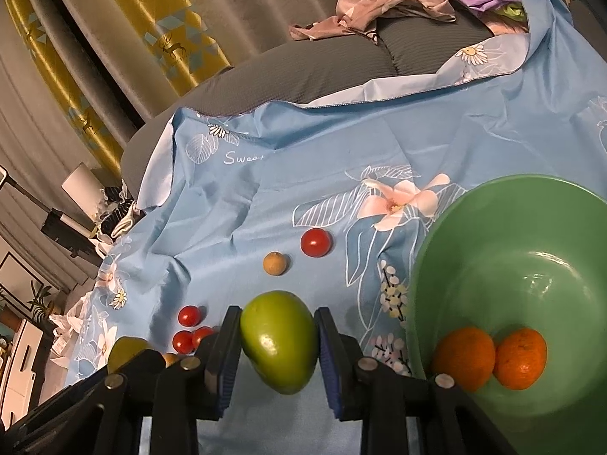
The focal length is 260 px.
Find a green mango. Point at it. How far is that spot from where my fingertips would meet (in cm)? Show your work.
Where the fingertips would meet: pixel (283, 321), depth ≈ 12.9 cm
Green mango: pixel (279, 332), depth ≈ 9.5 cm
Ahead = object depth - fingertip depth = 9.5 - 12.9 = -3.4 cm
Right of the fingertips ≈ -0.2 cm
Down from the fingertips ≈ -0.5 cm
Total distance = √(ahead² + right² + down²) = √((-3.4)² + (-0.2)² + (-0.5)²) = 3.4 cm
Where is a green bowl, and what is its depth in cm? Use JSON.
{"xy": [495, 267], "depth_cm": 16.1}
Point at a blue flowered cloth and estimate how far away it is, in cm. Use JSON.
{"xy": [232, 190], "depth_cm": 42.2}
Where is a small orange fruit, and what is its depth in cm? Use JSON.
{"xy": [464, 355], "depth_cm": 11.8}
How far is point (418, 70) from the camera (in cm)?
37.1
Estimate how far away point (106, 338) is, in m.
0.353
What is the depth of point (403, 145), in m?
0.326
